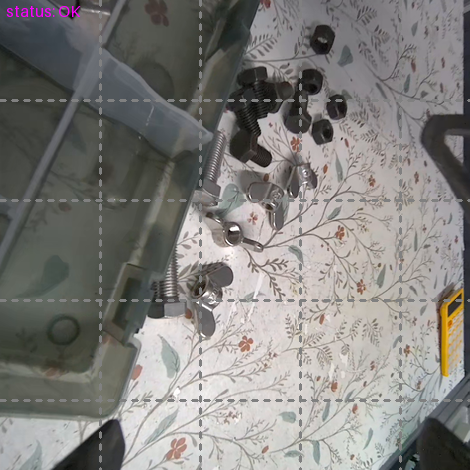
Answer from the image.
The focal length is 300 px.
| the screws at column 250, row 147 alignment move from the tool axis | 1.2 cm left, 6.1 cm up. |
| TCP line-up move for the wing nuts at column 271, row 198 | 0.3 cm right, 2.2 cm up. |
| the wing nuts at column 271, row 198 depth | 25.3 cm. |
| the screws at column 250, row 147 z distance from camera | 23.0 cm. |
